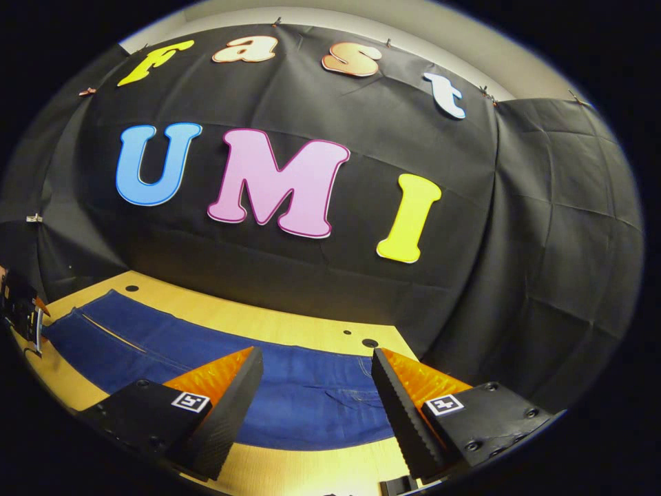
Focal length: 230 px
what is distance of pixel (269, 266) to the camera
I need it in inches. approximately 24 in
what is distance of the jeans at (286, 393) to the camera
I need it in inches. approximately 13 in
what is distance of the black cloth wall at (301, 276) to the camera
I need it in inches. approximately 25 in
what is distance of pixel (471, 378) to the camera
I need it in inches. approximately 24 in
what is distance of pixel (169, 125) to the camera
I need it in inches. approximately 17 in
what is distance of pixel (374, 160) to the camera
I need it in inches. approximately 22 in
